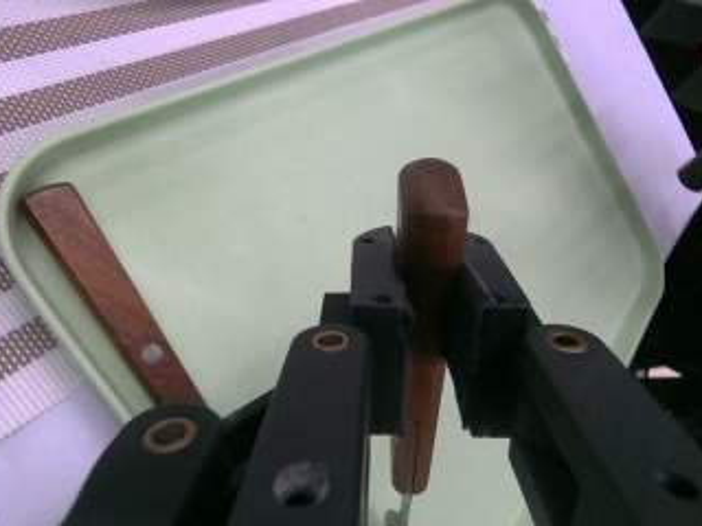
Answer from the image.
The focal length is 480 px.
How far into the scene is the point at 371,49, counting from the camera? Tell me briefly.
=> 25.9 cm, roughly.
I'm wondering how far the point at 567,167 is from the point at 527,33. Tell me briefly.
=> Straight line: 10.8 cm.
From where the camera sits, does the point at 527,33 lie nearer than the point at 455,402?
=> No.
